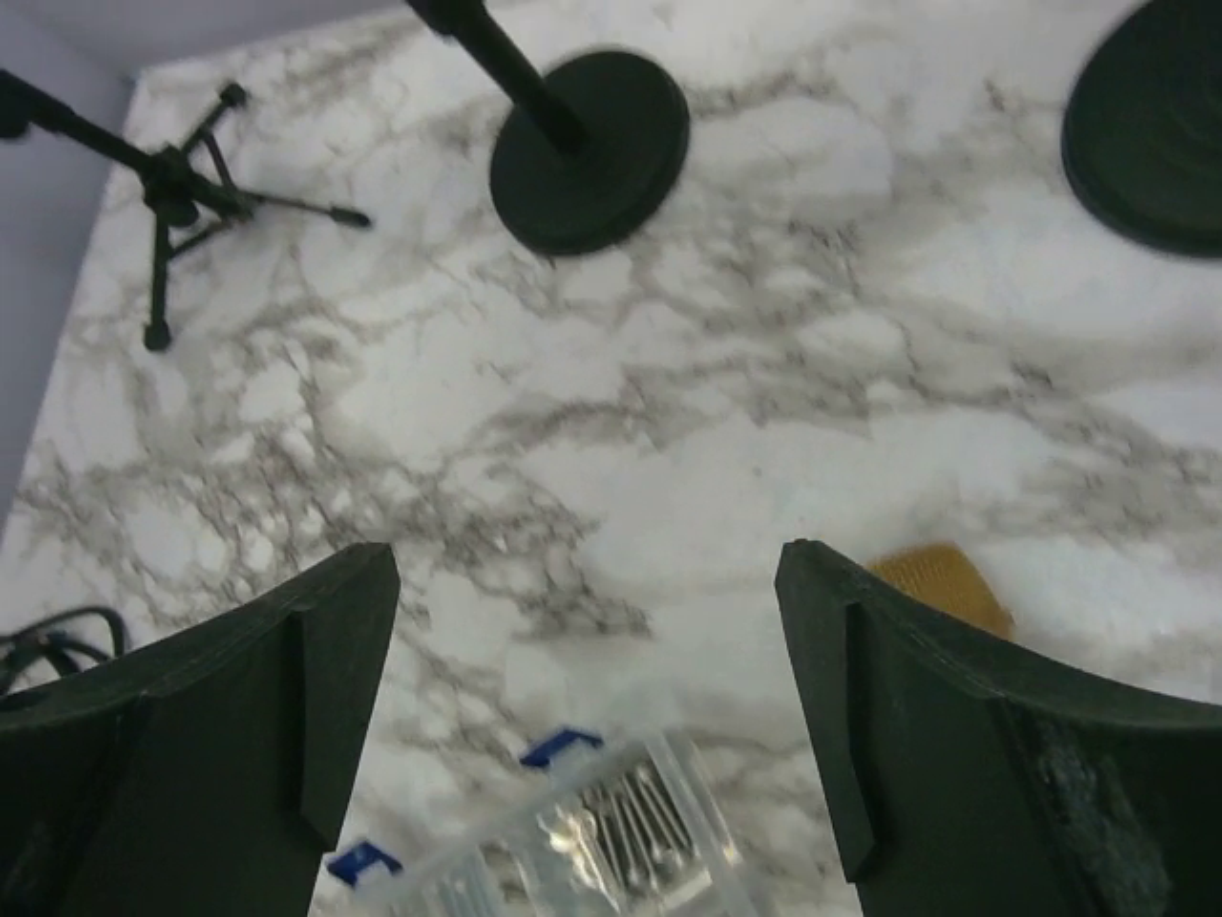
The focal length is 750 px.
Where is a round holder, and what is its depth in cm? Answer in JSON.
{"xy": [566, 205], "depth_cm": 36.8}
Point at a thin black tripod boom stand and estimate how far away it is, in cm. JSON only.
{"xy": [176, 190], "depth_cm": 44.7}
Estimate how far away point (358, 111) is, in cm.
47.6
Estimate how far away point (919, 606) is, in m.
0.105
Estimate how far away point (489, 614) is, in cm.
36.0
